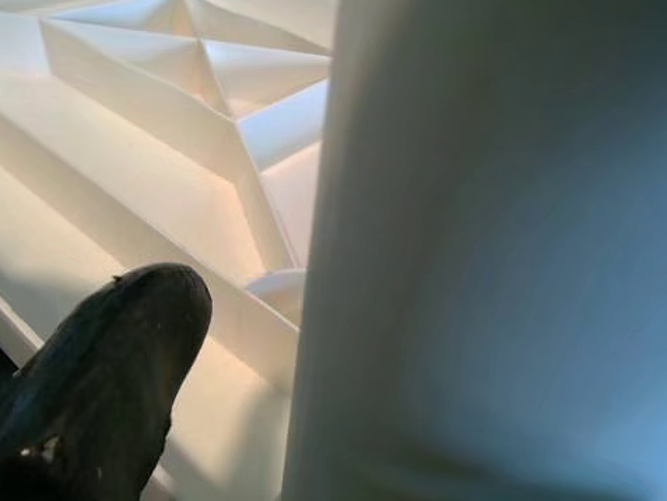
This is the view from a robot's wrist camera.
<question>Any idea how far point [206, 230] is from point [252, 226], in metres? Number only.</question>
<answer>0.017</answer>
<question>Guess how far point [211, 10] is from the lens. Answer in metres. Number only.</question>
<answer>0.333</answer>
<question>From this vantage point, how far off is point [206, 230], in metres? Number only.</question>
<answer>0.200</answer>
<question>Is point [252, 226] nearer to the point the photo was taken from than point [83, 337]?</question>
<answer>no</answer>
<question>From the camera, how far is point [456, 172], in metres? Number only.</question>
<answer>0.053</answer>
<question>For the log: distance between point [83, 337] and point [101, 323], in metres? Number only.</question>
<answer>0.003</answer>
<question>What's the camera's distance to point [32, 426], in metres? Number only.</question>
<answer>0.058</answer>
